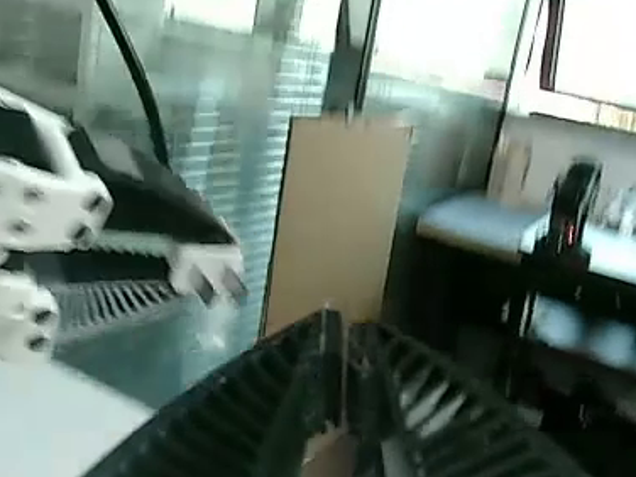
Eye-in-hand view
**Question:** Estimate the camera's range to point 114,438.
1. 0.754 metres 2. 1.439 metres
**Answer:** 1

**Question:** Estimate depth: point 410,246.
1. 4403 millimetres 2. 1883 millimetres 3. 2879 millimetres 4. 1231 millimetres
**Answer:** 2

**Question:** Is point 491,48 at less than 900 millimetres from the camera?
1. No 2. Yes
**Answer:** 1

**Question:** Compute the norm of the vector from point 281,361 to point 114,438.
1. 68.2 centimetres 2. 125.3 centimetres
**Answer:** 1

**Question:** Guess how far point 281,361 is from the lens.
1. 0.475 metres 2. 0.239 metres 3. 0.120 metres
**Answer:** 3

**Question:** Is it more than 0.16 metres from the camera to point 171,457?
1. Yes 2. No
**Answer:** 2

